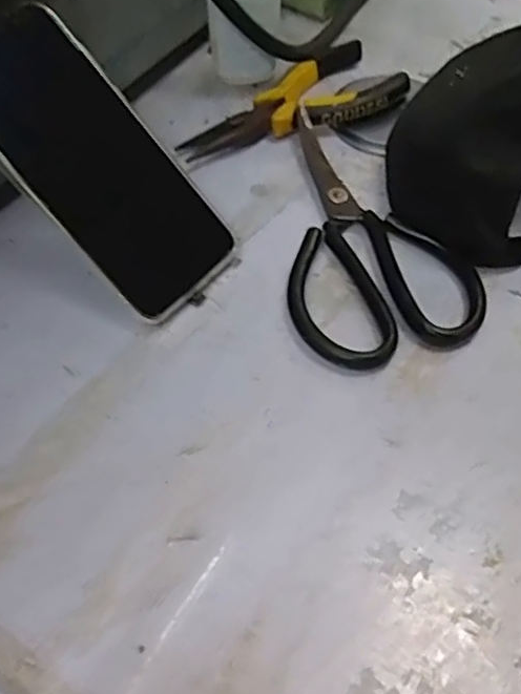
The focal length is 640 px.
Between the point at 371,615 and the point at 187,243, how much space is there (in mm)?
212

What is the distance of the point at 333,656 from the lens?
255mm

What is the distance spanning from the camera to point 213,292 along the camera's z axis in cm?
36.3

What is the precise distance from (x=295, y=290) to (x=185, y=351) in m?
0.07

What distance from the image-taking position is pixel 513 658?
0.829 ft

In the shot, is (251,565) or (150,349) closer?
(251,565)

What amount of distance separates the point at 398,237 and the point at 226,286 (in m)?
0.11

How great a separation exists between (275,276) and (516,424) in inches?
5.93

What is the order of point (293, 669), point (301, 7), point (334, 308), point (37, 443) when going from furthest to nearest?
point (301, 7), point (334, 308), point (37, 443), point (293, 669)

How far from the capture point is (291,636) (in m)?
0.26

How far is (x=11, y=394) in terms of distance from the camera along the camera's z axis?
1.072 feet

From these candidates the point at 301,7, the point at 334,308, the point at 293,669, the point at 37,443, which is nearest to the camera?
the point at 293,669

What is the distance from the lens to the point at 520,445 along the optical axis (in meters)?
0.31

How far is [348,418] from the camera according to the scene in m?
0.32

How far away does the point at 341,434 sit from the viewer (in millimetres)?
311

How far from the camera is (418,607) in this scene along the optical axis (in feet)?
0.87

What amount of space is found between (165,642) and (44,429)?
0.12 metres

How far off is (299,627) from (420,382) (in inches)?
5.37

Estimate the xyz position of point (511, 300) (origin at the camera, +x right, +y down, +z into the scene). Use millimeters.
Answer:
(139, -25, 356)

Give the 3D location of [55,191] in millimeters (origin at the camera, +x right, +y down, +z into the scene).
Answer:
(-103, -78, 329)

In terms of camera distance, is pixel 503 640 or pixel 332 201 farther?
pixel 332 201

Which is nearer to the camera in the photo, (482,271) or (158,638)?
(158,638)

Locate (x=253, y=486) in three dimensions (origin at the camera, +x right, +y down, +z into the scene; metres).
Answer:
(-0.003, 0.065, 0.296)
